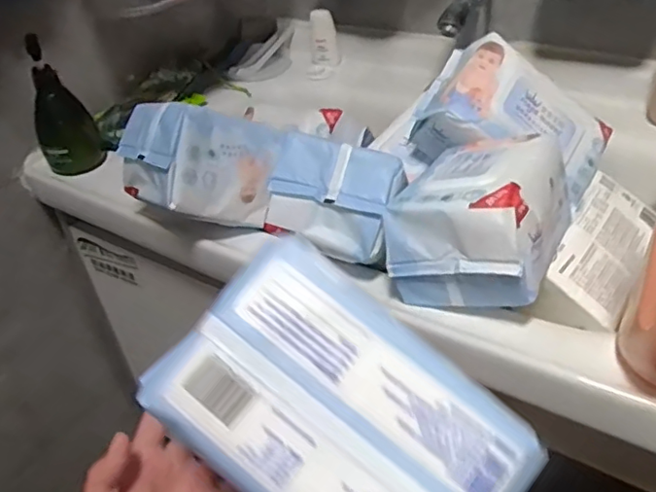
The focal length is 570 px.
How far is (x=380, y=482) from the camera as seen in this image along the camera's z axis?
0.810ft

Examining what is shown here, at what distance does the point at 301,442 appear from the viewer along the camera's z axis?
251mm

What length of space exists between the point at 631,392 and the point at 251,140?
0.370m

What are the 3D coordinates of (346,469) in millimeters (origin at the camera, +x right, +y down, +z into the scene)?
(8, 98, 248)

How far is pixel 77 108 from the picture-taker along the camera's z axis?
2.240 feet

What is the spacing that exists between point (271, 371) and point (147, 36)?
66.9 cm

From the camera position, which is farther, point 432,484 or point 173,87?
point 173,87

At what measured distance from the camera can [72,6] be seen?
0.687m

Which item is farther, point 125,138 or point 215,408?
point 125,138

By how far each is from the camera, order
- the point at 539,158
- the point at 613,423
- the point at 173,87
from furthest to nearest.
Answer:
the point at 173,87 > the point at 539,158 > the point at 613,423

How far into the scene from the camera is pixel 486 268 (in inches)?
15.94

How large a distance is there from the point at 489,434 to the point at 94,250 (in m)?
0.606

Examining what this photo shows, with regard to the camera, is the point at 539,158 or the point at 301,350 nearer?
the point at 301,350

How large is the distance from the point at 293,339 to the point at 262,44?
74.9 centimetres

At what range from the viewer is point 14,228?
2.336ft

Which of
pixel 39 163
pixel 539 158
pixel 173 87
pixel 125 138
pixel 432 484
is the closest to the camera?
pixel 432 484

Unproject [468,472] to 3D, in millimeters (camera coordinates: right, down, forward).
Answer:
(62, 100, 250)

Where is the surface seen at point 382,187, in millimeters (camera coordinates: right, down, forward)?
(44, -47, 462)

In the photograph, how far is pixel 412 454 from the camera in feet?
0.825

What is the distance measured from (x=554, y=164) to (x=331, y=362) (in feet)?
1.031

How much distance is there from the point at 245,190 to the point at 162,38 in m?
0.399

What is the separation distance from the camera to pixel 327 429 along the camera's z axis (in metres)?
0.253

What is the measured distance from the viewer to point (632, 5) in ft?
2.342
